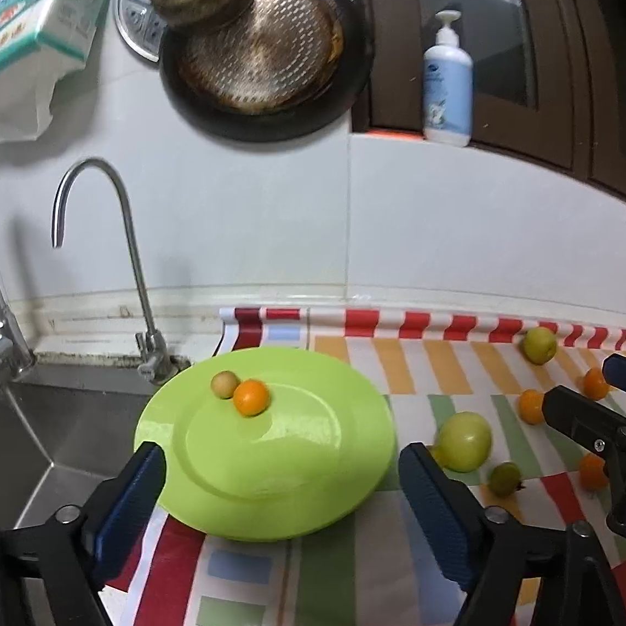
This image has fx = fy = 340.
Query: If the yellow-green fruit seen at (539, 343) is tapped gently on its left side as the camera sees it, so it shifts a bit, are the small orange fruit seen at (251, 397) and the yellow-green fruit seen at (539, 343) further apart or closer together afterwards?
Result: Further apart.
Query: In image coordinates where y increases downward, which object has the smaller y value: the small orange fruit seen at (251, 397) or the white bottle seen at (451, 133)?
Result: The white bottle.
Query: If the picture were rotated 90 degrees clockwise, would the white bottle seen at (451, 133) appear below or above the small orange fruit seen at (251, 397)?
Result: Below.
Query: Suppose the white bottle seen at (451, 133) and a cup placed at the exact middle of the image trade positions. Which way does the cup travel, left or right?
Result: Right.
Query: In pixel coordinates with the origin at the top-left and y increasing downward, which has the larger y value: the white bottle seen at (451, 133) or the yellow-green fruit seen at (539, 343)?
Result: The yellow-green fruit.
